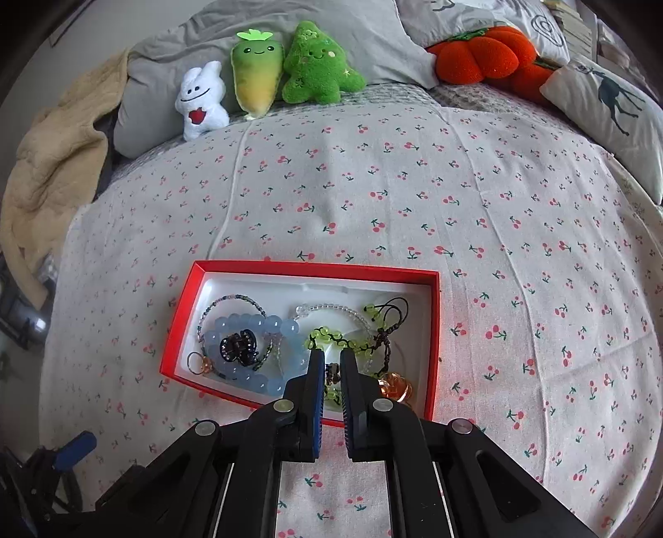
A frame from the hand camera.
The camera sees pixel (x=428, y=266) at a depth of 204 mm.
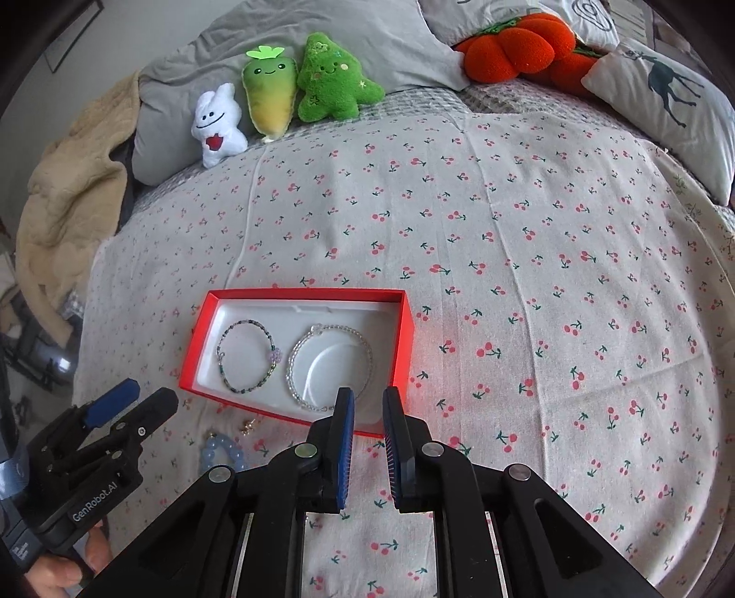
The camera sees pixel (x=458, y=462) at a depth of 69 mm.
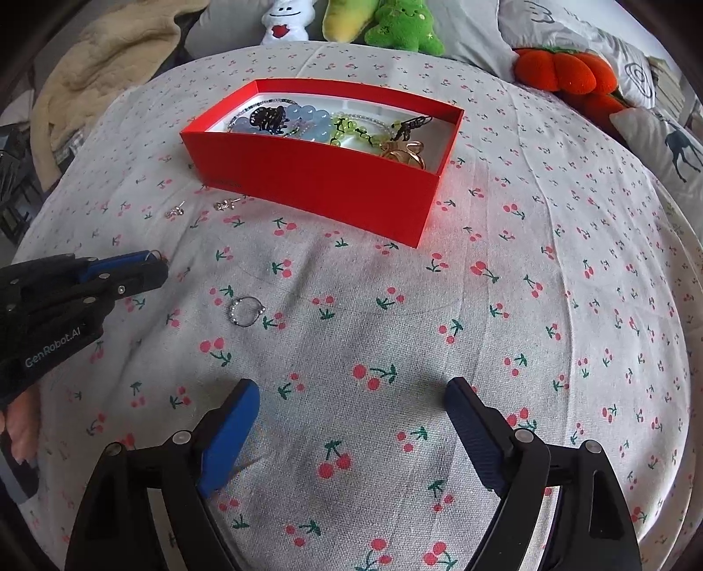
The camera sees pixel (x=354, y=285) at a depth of 135 mm.
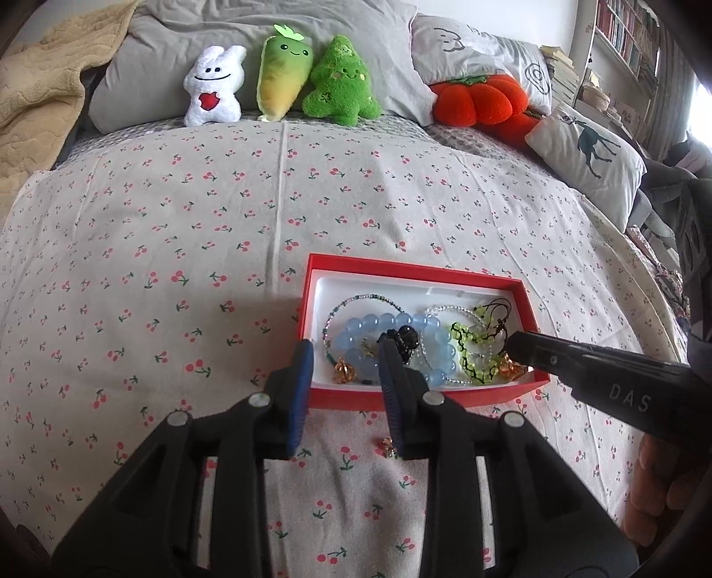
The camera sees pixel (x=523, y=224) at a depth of 362 mm.
